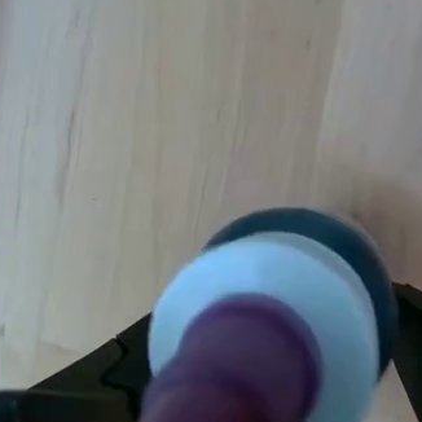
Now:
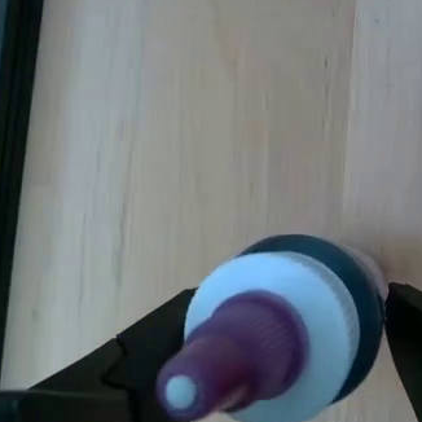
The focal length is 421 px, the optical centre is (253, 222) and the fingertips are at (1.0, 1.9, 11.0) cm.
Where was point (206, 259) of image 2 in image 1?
[162, 190]
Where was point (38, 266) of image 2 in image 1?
out of view
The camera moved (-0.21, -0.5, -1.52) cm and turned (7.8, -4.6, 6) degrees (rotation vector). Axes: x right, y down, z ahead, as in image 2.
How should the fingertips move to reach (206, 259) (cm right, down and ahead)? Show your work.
In image 1: (162, 190)
Lens distortion: small
Corrected for the turn = (162, 190) rotated by (-7.8, 4.6, -6) degrees = (197, 255)
Disparity in x = 197 - 206 = -9 px, too small to triangulate
Depth ≈ 16.7 cm
Right of the camera = (x - centre x) * depth / focal length = (206 - 253) * 16.7 / 421 = -1.9 cm
Down from the camera = (y - centre y) * depth / focal length = (259 - 222) * 16.7 / 421 = 1.5 cm
From the fingertips = (right, down, depth) - fingertips = (-1.9, 1.5, 16.7) - (1.0, 1.9, 11.0) = (-2.9, -0.4, 5.7) cm
Between the fingers? no
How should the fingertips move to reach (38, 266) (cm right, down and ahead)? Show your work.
In image 1: out of view, so can't triangulate
Depth ≈ 19.6 cm
Right of the camera = (x - centre x) * depth / focal length = (38 - 253) * 19.6 / 421 = -10.0 cm
Down from the camera = (y - centre y) * depth / focal length = (266 - 222) * 19.6 / 421 = 2.0 cm
From the fingertips = (right, down, depth) - fingertips = (-10.0, 2.0, 19.6) - (1.0, 1.9, 11.0) = (-11.0, 0.1, 8.6) cm
Between the fingers? no
